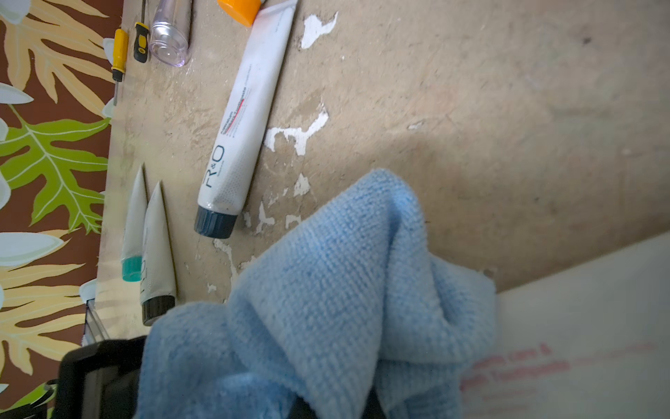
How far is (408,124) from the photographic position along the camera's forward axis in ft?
0.383

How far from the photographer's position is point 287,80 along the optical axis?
6.81 inches

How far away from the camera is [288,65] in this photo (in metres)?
0.174

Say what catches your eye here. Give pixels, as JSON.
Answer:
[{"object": "cloth", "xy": [326, 290]}, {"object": "white toothpaste tube", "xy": [580, 326]}]

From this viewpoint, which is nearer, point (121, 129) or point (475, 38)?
point (475, 38)

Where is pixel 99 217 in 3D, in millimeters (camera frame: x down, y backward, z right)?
(18, -532, -530)

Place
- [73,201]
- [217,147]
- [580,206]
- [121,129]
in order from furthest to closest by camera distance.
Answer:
1. [73,201]
2. [121,129]
3. [217,147]
4. [580,206]

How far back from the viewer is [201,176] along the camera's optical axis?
0.804 ft

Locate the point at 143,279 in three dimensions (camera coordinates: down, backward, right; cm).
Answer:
(6.9, -24.7, -19.9)

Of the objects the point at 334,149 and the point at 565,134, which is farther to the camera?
the point at 334,149

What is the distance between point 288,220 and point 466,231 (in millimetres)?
109

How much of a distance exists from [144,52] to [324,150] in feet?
1.290

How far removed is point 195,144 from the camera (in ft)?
0.843

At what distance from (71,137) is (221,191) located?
575mm

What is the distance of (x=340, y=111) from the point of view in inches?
5.60

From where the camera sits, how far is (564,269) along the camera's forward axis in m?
0.081

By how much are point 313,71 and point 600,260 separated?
16.4cm

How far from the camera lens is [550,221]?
0.084 metres
